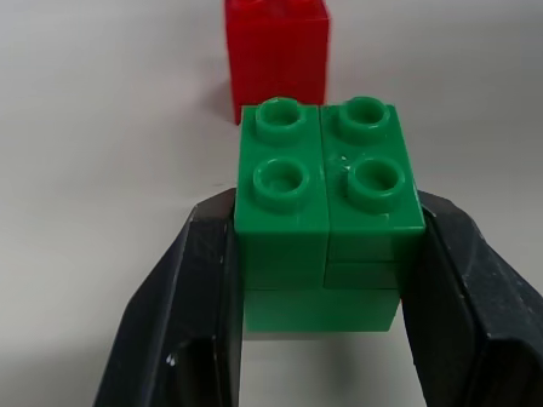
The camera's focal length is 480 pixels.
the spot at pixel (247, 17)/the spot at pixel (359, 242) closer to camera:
the spot at pixel (359, 242)
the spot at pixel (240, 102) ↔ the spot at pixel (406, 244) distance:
3.3 inches
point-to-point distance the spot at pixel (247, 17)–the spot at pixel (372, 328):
3.5 inches
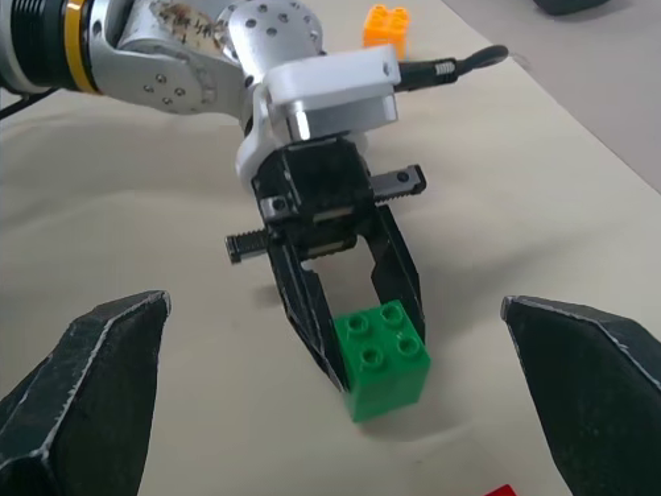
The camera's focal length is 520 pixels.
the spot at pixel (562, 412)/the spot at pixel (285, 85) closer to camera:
the spot at pixel (562, 412)
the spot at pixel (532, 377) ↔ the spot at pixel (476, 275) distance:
7.1 inches
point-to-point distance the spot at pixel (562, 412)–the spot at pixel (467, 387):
6.0 inches
